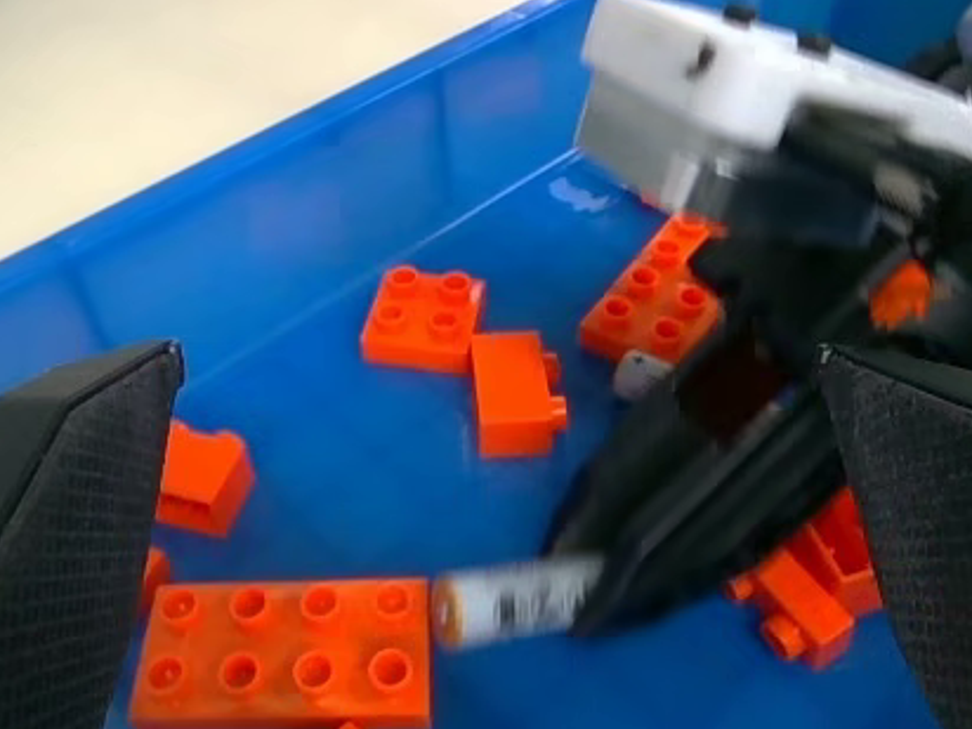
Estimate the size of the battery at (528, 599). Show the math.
True size ≈ 3.2 cm
Edges: (431, 614), (588, 590)
Size in pixels = √((588 - 431)² + (614 - 590)²) = 159 px
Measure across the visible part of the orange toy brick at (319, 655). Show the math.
True size ≈ 5.9 cm
Edges: (141, 659), (429, 654)
Size in pixels = √((429 - 141)² + (659 - 654)²) = 288 px
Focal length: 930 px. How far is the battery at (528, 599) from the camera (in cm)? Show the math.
Depth = focal length · true size / size in pixels = 930 · 3.2 / 159 = 18.7 cm
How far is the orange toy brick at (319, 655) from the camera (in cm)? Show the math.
Depth = focal length · true size / size in pixels = 930 · 5.9 / 288 = 19.1 cm
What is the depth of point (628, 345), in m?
0.245
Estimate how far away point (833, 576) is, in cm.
18.2
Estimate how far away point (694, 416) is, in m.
0.181
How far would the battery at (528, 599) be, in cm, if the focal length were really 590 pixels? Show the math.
Depth = focal length · true size / size in pixels = 590 · 3.2 / 159 = 11.9 cm
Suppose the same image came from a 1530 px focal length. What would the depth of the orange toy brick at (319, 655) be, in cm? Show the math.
Depth = focal length · true size / size in pixels = 1530 · 5.9 / 288 = 31.3 cm
